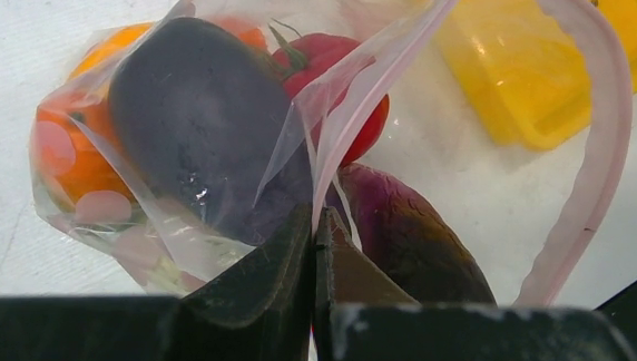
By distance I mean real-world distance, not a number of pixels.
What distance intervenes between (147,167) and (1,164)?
0.202 metres

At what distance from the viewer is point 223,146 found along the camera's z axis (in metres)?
0.184

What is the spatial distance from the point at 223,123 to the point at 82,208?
0.095m

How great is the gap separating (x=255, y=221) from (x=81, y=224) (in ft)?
0.364

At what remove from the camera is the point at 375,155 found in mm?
384

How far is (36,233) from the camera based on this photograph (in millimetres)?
332

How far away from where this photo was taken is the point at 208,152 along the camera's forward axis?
0.608 feet

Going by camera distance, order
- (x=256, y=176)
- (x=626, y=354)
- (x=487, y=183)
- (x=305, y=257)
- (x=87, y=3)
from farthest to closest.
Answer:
1. (x=487, y=183)
2. (x=87, y=3)
3. (x=256, y=176)
4. (x=305, y=257)
5. (x=626, y=354)

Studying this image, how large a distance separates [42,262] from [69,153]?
14.7cm

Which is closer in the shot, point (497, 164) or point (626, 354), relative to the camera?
point (626, 354)

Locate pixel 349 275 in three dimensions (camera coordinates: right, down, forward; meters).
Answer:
(0.006, 0.018, 0.090)

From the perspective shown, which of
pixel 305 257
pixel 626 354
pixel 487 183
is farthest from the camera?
pixel 487 183

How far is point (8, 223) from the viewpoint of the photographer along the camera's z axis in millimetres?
330

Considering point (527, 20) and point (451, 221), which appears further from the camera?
point (527, 20)

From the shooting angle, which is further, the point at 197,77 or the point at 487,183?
the point at 487,183

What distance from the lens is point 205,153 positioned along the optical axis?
186 mm

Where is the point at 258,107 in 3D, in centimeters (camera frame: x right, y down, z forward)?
(-2.3, -2.8, 18.5)

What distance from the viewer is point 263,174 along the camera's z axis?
181 millimetres

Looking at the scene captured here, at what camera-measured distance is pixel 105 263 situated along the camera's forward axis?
337 millimetres

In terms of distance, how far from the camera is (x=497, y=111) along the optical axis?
1.204 ft

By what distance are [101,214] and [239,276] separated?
0.169 metres

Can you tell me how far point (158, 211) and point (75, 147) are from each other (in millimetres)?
55

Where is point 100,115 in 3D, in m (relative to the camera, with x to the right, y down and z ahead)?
(-0.092, -0.028, 0.206)
